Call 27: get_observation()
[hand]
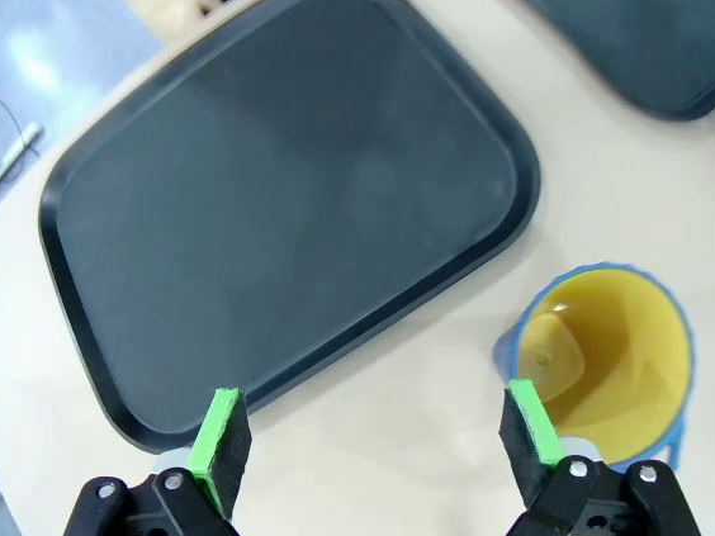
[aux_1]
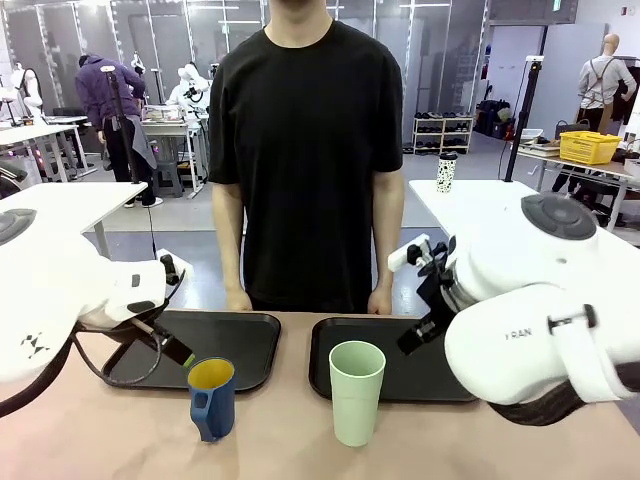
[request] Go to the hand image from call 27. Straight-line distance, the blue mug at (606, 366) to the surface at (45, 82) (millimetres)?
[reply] 2182
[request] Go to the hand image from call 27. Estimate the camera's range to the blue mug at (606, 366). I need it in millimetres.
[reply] 225
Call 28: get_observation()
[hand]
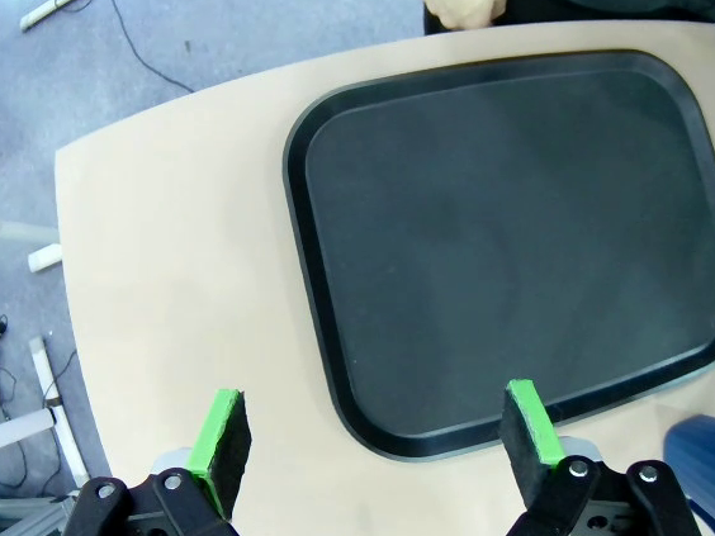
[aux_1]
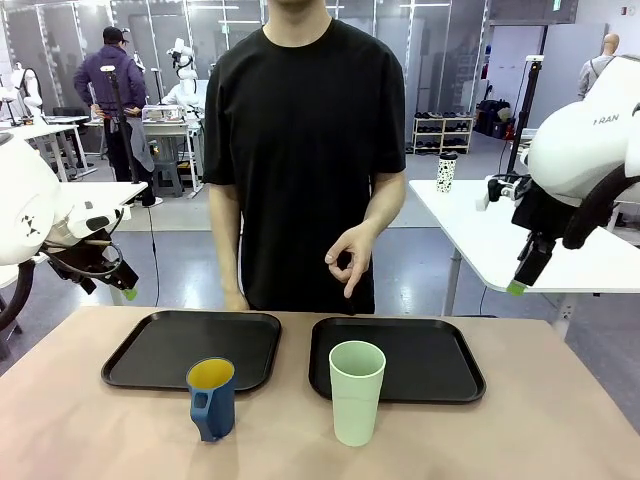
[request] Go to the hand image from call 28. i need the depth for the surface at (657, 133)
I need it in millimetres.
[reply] 306
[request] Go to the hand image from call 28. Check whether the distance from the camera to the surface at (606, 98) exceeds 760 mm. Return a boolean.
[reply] False
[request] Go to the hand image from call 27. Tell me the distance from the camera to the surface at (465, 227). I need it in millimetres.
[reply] 278
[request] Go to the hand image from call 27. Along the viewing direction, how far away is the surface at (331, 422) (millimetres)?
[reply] 276
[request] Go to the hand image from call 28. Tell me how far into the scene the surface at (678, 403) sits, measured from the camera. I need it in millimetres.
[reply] 298
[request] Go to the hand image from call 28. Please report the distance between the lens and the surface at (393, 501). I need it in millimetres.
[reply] 306
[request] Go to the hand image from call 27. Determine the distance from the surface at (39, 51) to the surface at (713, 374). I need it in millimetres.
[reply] 2456
